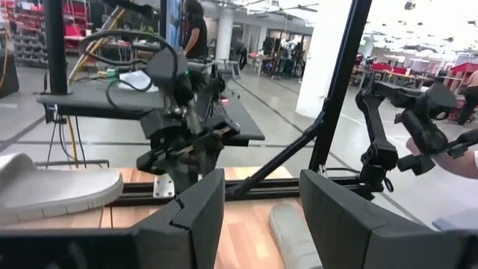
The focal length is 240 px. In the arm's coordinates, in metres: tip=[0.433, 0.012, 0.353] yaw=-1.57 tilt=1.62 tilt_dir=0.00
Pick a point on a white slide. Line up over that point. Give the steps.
White slide: pixel (43, 193)
Where the gripper would land: below the picture
Error right in the picture ≈ -0.271 m
Error up in the picture ≈ 0.194 m
Picture right, in the arm's axes = (cos(yaw), sin(yaw)) = (cos(-1.57), sin(-1.57)) = (0.001, -1.000)
Picture up, in the arm's axes = (-sin(yaw), cos(yaw)) = (1.000, 0.001)
Move = error right · picture right + error up · picture up = -0.271 · (0.001, -1.000) + 0.194 · (1.000, 0.001) = (0.194, 0.271) m
Target = tip + move = (0.433, 0.012) + (0.194, 0.271) = (0.627, 0.283) m
Length of the move = √(0.194² + 0.271²) = 0.333 m
Lined up already (within 0.02 m)? 0.333 ≥ 0.02, so no
